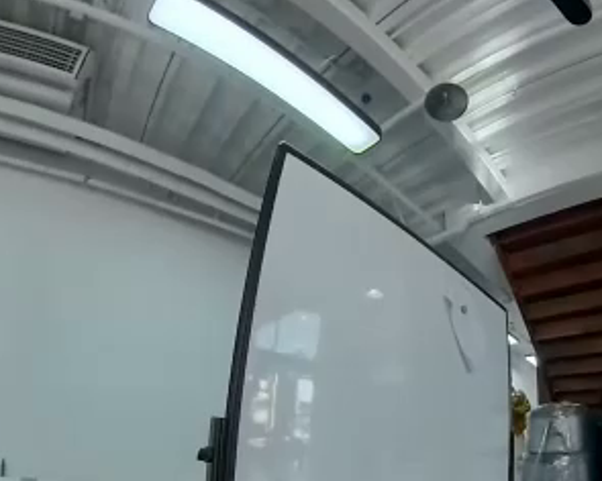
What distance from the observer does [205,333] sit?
83.42 inches

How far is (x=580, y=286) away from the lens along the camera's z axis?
6.487 feet

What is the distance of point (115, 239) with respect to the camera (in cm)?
207.0

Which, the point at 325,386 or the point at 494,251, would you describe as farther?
the point at 494,251

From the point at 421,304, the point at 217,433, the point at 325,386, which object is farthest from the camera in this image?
the point at 421,304

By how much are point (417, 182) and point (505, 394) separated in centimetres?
168.1

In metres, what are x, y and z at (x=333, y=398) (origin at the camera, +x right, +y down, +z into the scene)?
(0.056, 0.301, 0.537)

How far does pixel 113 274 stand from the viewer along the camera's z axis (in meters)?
1.963

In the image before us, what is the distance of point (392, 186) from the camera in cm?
217.1

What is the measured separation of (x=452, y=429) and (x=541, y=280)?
2.222 metres

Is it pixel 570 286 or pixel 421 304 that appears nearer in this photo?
pixel 421 304

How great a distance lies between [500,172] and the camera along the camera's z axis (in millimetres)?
1968

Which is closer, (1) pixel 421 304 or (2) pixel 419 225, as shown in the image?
(1) pixel 421 304

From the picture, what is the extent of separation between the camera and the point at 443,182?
7.225ft

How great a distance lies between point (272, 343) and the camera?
517 millimetres

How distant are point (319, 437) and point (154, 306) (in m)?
1.832

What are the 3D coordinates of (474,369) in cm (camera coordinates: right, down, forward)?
(59.1, 41.4, 87.1)

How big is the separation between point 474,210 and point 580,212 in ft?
2.642

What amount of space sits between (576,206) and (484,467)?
206.9 centimetres

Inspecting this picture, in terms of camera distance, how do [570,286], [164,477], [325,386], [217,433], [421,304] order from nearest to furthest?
[217,433] < [325,386] < [421,304] < [164,477] < [570,286]

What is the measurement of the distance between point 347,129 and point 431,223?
3.783ft

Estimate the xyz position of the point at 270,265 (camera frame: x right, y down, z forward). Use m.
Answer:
(-0.056, 0.045, 0.580)

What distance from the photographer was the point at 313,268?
0.637 m
